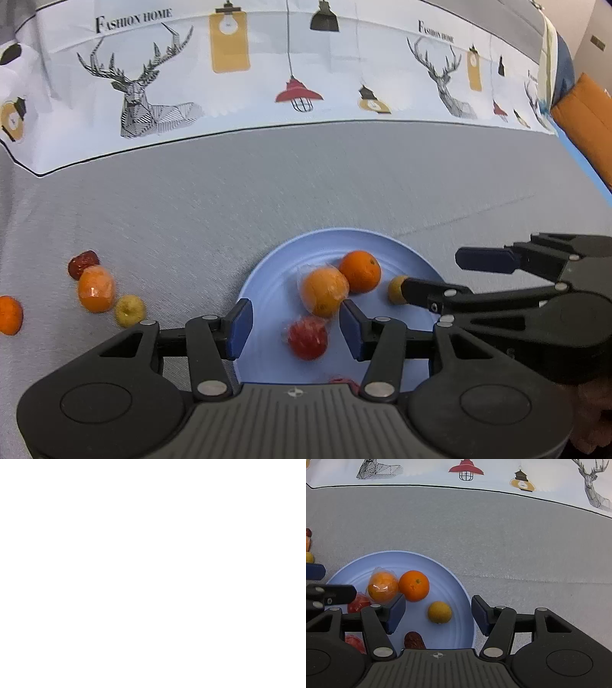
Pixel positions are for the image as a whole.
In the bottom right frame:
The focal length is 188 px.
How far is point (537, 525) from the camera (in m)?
0.316
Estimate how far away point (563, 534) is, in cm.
30.4
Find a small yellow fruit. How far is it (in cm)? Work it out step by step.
Pixel: (439, 612)
Endpoints: (427, 612), (452, 612)
Size in pixels = 452 - 427 = 25 px
Real size ≈ 2.9 cm
Depth = focal length × real size / size in pixels = 188 × 2.9 / 25 = 21.8 cm
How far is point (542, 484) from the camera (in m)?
0.390
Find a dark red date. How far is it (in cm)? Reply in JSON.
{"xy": [414, 640], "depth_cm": 18.4}
